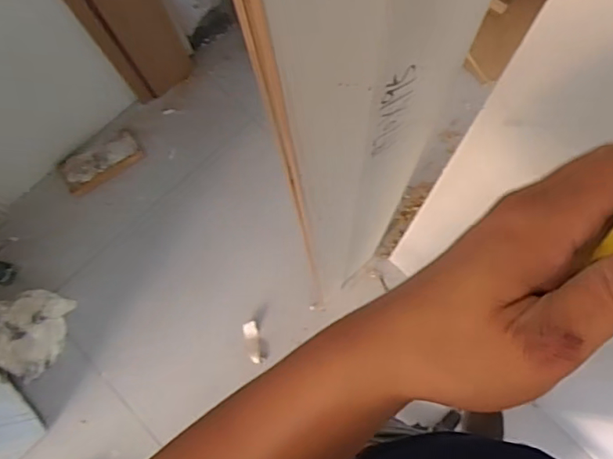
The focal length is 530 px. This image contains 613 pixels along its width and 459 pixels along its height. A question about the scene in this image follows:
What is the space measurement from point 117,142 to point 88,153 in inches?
3.25

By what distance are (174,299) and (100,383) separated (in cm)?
26.6

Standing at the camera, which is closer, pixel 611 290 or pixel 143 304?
pixel 611 290

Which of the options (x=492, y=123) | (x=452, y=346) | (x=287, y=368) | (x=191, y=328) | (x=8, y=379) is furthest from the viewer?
(x=191, y=328)

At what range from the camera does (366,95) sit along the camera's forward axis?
30.8cm

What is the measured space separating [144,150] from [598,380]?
133.6 cm

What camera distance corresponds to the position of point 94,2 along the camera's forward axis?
3.671 ft

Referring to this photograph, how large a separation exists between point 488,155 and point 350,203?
0.178m

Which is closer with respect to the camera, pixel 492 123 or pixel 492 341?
pixel 492 341

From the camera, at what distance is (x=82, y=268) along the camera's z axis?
4.653 ft

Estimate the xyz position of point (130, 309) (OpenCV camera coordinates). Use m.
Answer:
(-0.465, 0.211, 1.453)

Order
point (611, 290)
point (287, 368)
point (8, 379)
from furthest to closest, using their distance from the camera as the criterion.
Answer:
1. point (8, 379)
2. point (287, 368)
3. point (611, 290)

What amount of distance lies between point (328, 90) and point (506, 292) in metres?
0.140

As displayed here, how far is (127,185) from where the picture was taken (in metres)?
1.509

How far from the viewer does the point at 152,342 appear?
1.424 metres

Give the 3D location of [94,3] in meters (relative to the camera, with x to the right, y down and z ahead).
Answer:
(-0.439, -0.471, 1.120)

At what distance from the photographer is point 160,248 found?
1.507m

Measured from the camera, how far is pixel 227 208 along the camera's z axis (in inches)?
59.92

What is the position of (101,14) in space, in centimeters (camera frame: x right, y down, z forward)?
(-44.1, -46.6, 116.3)

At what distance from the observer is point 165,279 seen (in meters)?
1.490

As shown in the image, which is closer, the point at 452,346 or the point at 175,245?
the point at 452,346

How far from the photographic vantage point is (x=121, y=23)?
1.228 metres

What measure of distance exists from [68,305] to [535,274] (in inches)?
54.15
